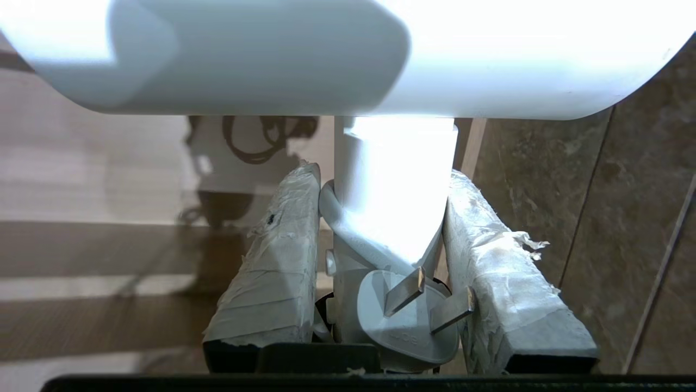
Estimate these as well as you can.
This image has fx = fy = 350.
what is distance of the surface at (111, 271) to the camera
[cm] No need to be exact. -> 30 centimetres
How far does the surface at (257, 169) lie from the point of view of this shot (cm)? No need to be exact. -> 40 centimetres
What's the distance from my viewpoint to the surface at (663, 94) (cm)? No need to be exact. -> 30 centimetres
